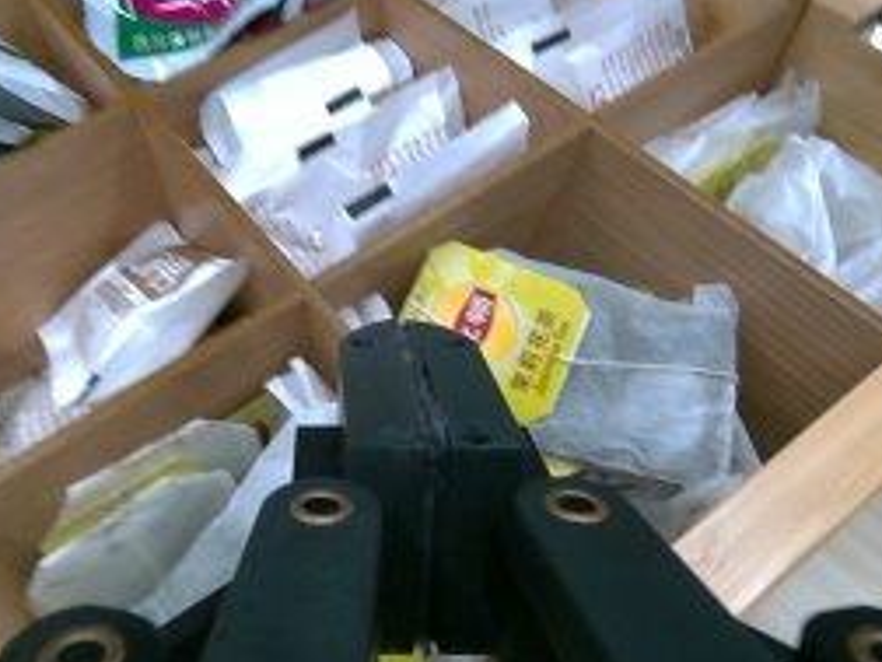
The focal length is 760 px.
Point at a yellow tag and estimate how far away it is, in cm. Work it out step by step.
Pixel: (498, 302)
Opposite edges: (411, 287), (568, 365)
Size in pixels = √((568 - 411)² + (365 - 287)²) = 175 px
Actual size ≈ 3.2 cm
Distance = focal length · actual size / size in pixels = 760 · 3.2 / 175 = 13.9 cm
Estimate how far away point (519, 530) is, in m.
0.07
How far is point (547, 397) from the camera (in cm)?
13.7
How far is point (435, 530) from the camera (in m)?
0.08
